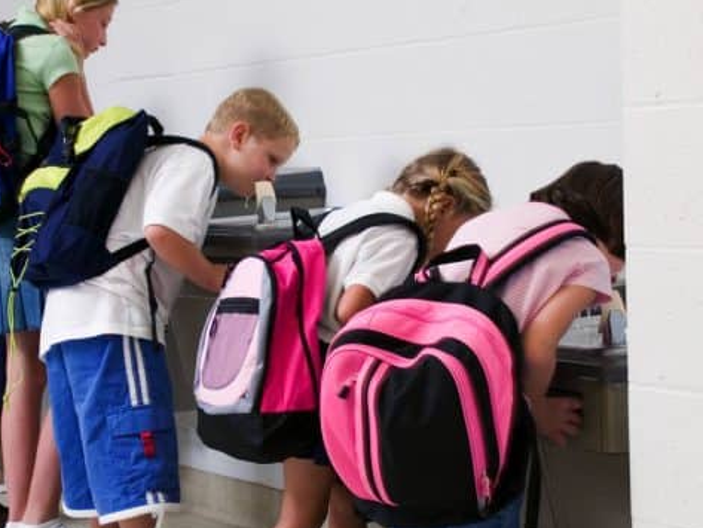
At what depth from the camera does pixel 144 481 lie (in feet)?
11.0

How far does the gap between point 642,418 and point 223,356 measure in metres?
0.79

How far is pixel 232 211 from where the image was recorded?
4159 mm

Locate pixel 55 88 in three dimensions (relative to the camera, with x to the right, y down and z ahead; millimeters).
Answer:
(-736, -436, 4015)

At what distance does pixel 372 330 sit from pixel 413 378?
0.13m

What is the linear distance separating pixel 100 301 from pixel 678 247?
1439 millimetres

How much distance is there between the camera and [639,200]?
2.37 m

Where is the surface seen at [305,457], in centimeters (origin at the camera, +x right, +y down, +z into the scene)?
(-8, 34, 286)

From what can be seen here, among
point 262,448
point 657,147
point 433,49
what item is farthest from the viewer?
point 433,49

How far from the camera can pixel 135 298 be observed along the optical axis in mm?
3384

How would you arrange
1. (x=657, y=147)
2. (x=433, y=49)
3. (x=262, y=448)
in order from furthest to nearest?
1. (x=433, y=49)
2. (x=262, y=448)
3. (x=657, y=147)

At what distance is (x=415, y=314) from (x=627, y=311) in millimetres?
321

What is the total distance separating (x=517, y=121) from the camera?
3.47 metres

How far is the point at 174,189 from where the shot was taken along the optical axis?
129 inches

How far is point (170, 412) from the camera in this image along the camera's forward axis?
3.43 meters

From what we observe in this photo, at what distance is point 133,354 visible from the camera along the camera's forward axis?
3.37m

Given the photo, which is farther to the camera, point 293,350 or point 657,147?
point 293,350

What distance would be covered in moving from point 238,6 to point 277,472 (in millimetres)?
1249

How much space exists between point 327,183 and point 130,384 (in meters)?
0.94

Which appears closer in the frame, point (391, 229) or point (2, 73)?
point (391, 229)

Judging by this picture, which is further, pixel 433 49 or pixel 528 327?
pixel 433 49

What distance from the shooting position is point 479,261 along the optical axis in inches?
101

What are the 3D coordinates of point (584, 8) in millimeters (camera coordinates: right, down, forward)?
(472, -517, 3294)
